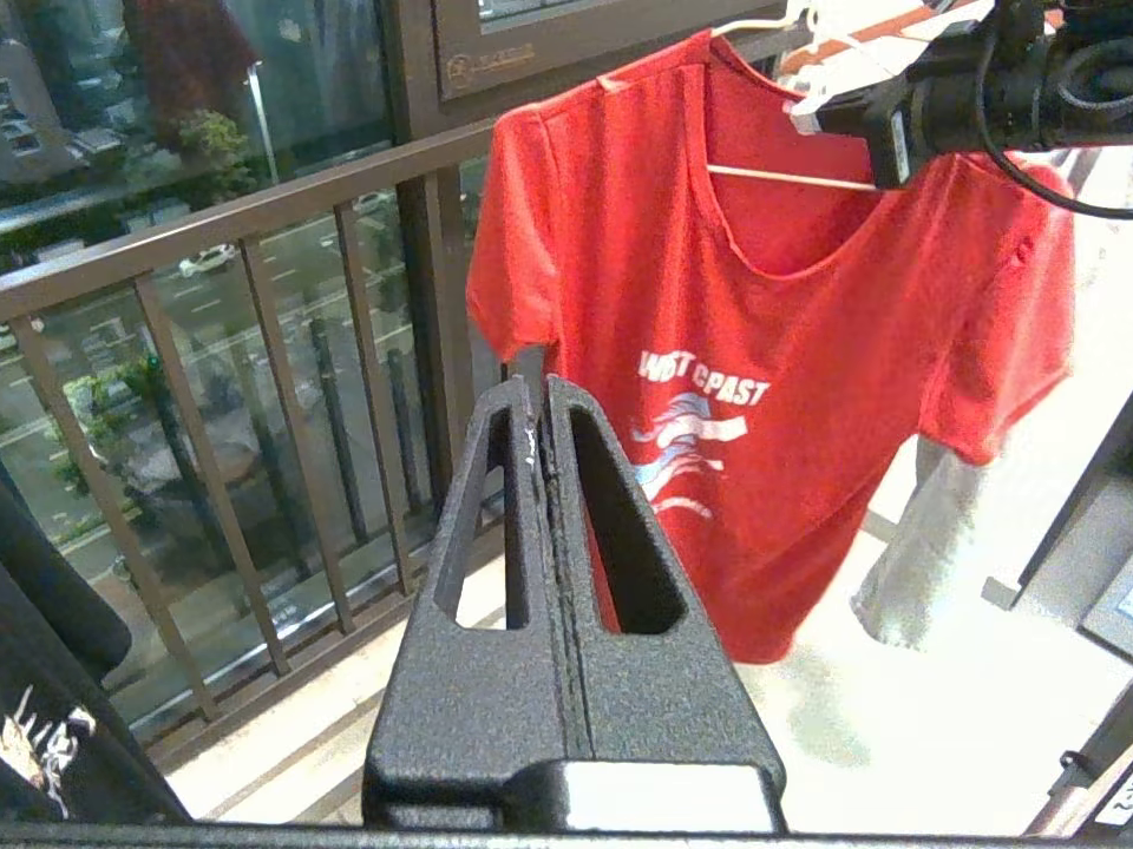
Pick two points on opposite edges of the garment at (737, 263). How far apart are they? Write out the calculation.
Real size ≈ 41.7 cm
Endpoints: (572, 90), (905, 440)
Size in pixels = √((905 − 572)² + (440 − 90)²) = 483 px
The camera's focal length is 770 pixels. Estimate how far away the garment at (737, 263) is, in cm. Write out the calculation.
Distance from the camera = focal length × real size / size in pixels = 770 × 41.7 / 483 = 66.5 cm
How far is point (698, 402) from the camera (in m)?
0.72
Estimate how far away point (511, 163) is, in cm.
62.5
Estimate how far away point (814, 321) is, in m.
0.65
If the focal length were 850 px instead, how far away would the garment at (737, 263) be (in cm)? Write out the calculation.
Distance from the camera = focal length × real size / size in pixels = 850 × 41.7 / 483 = 73.4 cm
